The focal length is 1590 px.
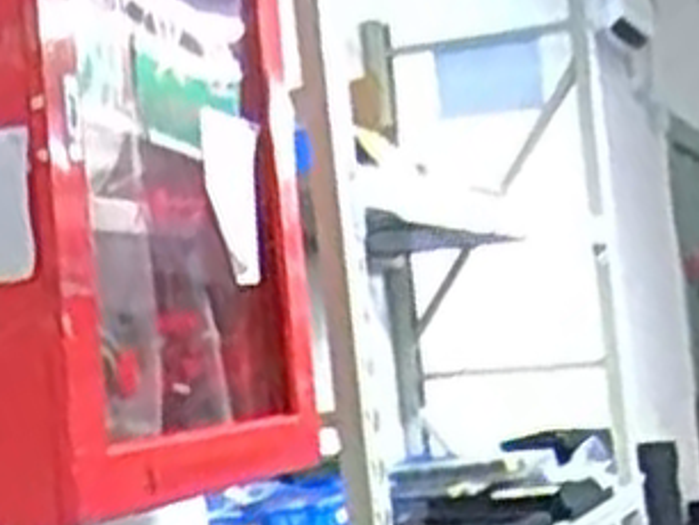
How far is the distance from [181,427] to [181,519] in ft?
1.484

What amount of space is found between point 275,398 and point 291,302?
14.5 cm

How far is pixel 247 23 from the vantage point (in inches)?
79.07

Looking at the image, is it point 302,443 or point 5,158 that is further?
point 302,443

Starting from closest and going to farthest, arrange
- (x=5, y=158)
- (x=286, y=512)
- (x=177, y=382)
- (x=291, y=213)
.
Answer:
(x=5, y=158) < (x=177, y=382) < (x=291, y=213) < (x=286, y=512)

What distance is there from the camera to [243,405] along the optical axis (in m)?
1.921

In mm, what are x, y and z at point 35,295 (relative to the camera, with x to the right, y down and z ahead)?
(-301, 32, 1510)

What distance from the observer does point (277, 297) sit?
2.048m

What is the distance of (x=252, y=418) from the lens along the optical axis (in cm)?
192.2

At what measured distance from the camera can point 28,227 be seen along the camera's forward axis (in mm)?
1502

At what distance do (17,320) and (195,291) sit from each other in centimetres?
42.6

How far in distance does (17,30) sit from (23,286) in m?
0.246

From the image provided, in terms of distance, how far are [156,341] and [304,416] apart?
22.7 centimetres

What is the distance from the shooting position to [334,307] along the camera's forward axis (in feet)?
7.667

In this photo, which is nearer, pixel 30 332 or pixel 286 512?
pixel 30 332

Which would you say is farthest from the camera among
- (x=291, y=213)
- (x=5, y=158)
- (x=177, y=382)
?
(x=291, y=213)

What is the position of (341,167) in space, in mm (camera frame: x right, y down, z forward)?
(-12, -142, 2377)

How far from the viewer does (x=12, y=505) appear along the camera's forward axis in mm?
1521

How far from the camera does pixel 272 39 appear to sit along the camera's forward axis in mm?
2100

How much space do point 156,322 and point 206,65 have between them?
0.326m

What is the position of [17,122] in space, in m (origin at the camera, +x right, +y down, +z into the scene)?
(-0.320, -0.135, 1.513)

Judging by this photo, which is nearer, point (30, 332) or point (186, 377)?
point (30, 332)

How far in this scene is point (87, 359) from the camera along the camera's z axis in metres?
1.508
